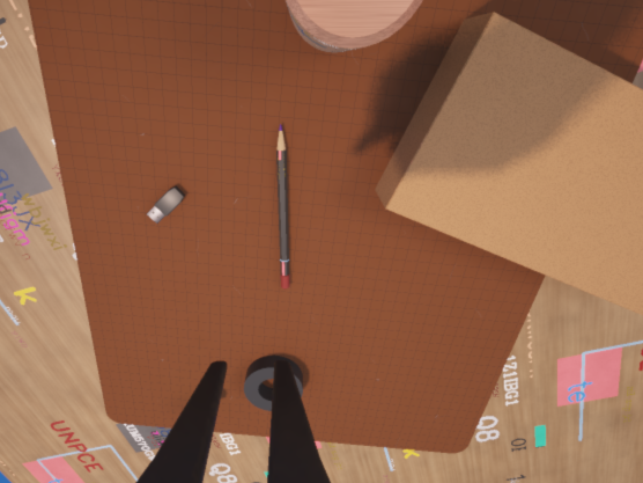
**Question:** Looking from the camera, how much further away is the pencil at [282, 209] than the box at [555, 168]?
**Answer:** about 4.6 cm

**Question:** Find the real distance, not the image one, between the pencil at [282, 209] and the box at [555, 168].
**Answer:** about 19.8 cm

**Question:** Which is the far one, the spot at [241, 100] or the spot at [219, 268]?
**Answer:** the spot at [219, 268]

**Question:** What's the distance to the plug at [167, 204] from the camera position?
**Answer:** about 32.4 cm

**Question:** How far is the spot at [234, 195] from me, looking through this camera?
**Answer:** about 33.1 cm

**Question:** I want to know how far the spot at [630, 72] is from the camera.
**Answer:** about 30.9 cm

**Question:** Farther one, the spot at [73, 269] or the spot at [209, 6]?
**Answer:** the spot at [73, 269]

